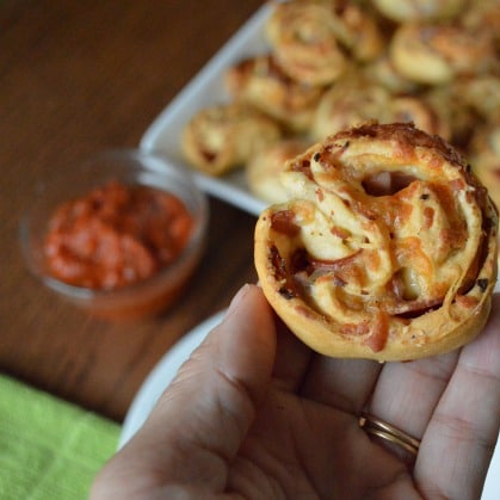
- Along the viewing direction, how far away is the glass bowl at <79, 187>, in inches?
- Its depth is about 19.0 in.
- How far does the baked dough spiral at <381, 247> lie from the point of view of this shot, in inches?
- It's 12.8 in away.
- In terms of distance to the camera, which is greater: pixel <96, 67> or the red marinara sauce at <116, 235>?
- Pixel <96, 67>, I'd say.
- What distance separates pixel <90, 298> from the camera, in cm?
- That's 42.8 cm.
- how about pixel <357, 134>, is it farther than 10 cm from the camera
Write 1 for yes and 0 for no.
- 1
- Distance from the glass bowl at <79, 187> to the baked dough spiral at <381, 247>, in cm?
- Just about 21.3 cm.
